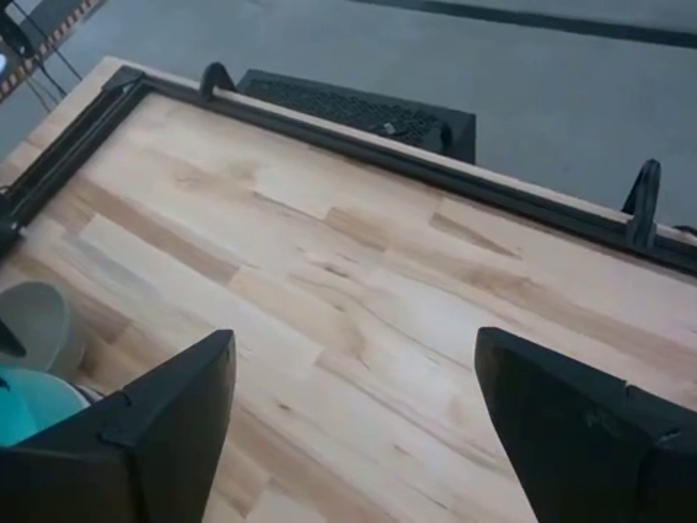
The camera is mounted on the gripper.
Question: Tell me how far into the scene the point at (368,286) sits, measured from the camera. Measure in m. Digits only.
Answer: 0.520

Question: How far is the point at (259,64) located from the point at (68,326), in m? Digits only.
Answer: 1.983

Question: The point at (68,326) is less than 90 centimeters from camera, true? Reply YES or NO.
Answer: YES

